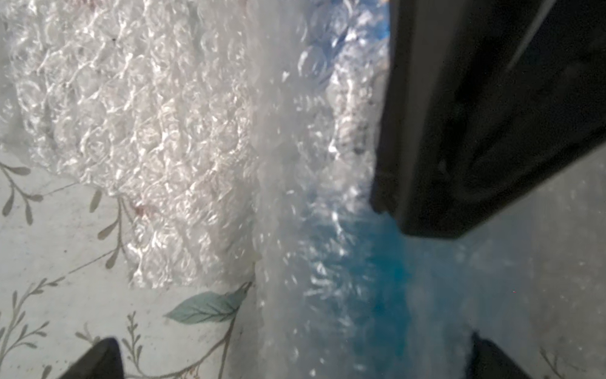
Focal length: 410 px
Q1. Report the depth value at pixel column 141, row 63. Say it as you would aloud.
A1. fifteen centimetres

Q2. Tell me how far into the scene pixel column 563, row 308 sits, measured from the camera. Say it as you would aloud.
A2. nineteen centimetres

Q3. delta depth pixel column 140, row 206 vs pixel column 69, row 373? Say it as you would aloud.
A3. seven centimetres

Q4. Give me the range from the camera to pixel column 203, row 120. Say it as you would aloud.
A4. sixteen centimetres

Q5. Depth to pixel column 62, row 54, please. Say it as you would aloud.
A5. fourteen centimetres

Q6. how far is pixel column 85, row 41 from pixel column 141, row 63 in real life
Say it as you would aloud.
A6. two centimetres

Q7. Pixel column 69, row 373 to pixel column 563, row 308, how far? Say it as you would aloud.
A7. nineteen centimetres

